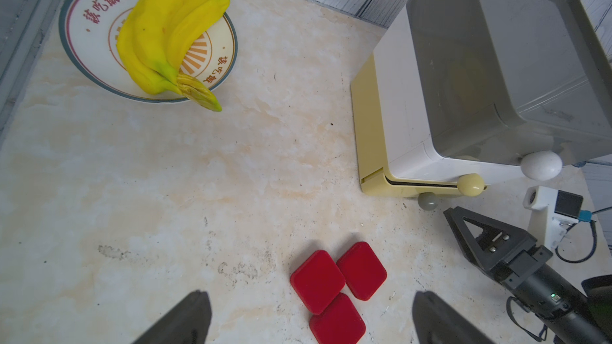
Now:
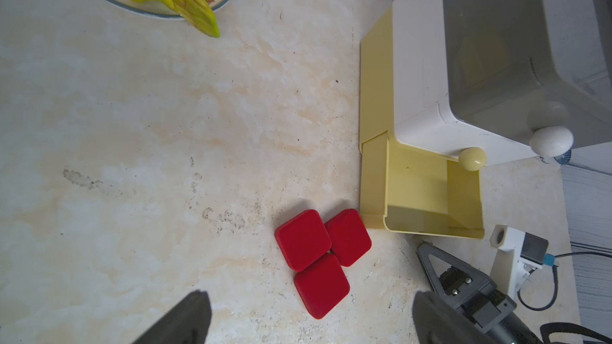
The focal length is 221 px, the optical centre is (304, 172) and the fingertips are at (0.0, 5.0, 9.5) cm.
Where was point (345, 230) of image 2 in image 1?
[357, 264]
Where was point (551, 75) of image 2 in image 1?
[515, 118]
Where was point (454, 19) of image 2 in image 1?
[426, 68]
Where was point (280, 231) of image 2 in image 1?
[295, 275]
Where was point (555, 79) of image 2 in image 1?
[520, 122]
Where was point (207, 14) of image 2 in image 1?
[209, 98]
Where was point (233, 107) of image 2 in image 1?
[239, 165]
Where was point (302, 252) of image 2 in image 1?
[317, 294]
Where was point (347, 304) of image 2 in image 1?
[366, 343]
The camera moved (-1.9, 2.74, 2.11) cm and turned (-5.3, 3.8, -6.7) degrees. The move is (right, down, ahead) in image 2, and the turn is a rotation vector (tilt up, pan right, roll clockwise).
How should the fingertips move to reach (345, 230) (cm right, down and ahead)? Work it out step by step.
Same point in image 1: (357, 264)
Lens distortion: small, but non-square pixels can throw off triangulation
Depth ~ 28.9 cm
Right of the camera ~ 5.3 cm
Down from the camera ~ 7.0 cm
Offset = (right, down, depth) - fingertips = (5.3, 7.0, 28.9) - (0.0, 5.0, 9.5) = (5.3, 2.0, 19.4) cm
Between the fingers? no
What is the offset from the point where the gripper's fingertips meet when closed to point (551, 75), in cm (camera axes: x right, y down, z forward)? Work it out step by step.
Same point in image 1: (515, 118)
Lens distortion: small
With the camera's turn undone = (515, 118) rotated by (5.3, -3.8, 6.7) degrees = (498, 123)
Disparity in x = 498 - 551 = -53 px
Pixels from centre = 498 - 304 = 194 px
Depth = (focal length * move right - pixels from centre * move ahead) / disparity = (221 * (-1.9) - 194 * 2.11) / (-53) = (-419.9 - 409.34) / (-53) = -829.24 / (-53) = 15.6 cm
Right of the camera ~ 17.4 cm
Down from the camera ~ -6.5 cm
Offset = (right, down, depth) - fingertips = (17.4, -6.5, 15.6) - (0.0, 5.0, 9.5) = (17.4, -11.5, 6.1) cm
Between the fingers? no
